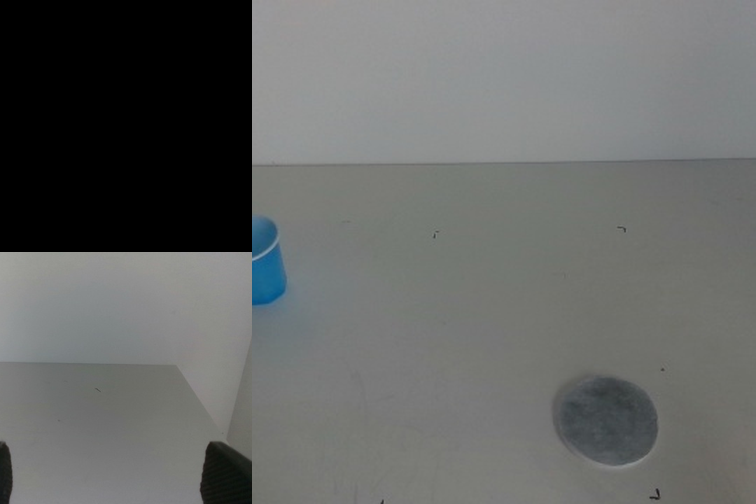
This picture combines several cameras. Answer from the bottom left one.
From point (24, 398) to the pale wall near (72, 301) it is 21.6 cm.
Point (230, 294) and point (27, 355) sit about 42.1 cm from each other.
Comparing how far point (137, 419) and the pale wall near (72, 301) are from the camera, the farther is the pale wall near (72, 301).
